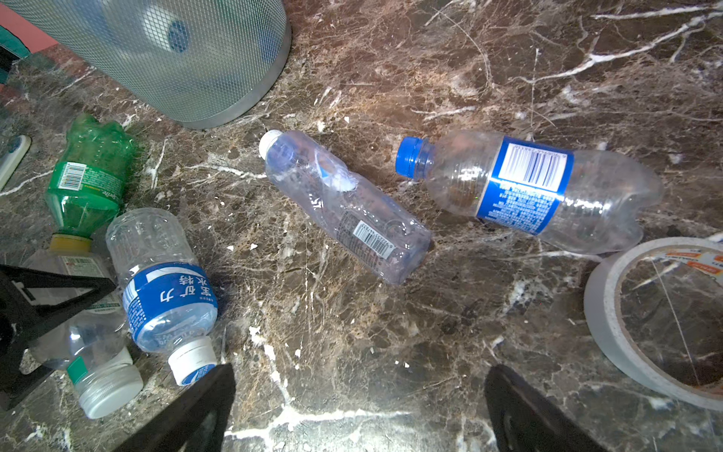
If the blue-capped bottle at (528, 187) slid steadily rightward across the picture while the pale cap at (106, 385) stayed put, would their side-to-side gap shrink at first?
No.
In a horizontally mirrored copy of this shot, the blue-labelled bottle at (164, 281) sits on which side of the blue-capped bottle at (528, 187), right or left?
Right.
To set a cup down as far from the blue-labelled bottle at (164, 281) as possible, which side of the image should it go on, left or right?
Right.
